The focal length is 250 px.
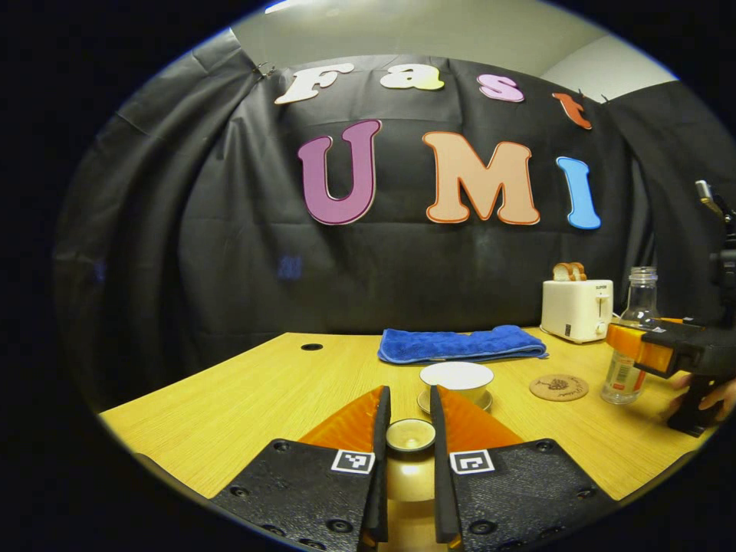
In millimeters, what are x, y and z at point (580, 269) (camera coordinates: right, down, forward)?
(508, -22, 429)

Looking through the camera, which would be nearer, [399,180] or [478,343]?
[478,343]

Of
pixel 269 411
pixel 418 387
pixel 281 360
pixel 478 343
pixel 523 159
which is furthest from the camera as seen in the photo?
pixel 523 159

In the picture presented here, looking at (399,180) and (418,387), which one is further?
(399,180)

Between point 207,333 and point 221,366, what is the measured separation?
12.04 inches

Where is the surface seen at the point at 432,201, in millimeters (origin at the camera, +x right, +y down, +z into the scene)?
(159, -221, 591)

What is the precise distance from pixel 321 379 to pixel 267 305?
0.402 metres

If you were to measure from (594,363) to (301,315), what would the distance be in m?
0.733

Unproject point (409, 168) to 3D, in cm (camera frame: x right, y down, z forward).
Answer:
(10.1, -33.0, 59.6)

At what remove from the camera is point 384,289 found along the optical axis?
651 mm

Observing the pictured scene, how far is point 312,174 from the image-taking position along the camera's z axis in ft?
2.084

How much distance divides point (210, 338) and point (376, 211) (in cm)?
64.7

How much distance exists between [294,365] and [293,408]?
0.174m

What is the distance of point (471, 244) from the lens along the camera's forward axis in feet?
1.934

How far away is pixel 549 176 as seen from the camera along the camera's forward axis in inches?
21.18

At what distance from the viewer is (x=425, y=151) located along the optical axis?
587 mm

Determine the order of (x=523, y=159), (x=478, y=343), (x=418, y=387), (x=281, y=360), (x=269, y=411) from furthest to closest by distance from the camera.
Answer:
(x=523, y=159), (x=281, y=360), (x=478, y=343), (x=418, y=387), (x=269, y=411)

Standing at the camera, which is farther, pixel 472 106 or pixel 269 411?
pixel 472 106

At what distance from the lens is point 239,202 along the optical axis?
2.147 feet

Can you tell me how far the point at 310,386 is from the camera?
0.336 m

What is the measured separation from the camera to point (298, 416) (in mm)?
243

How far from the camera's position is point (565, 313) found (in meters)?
0.426

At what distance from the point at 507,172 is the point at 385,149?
0.351 meters
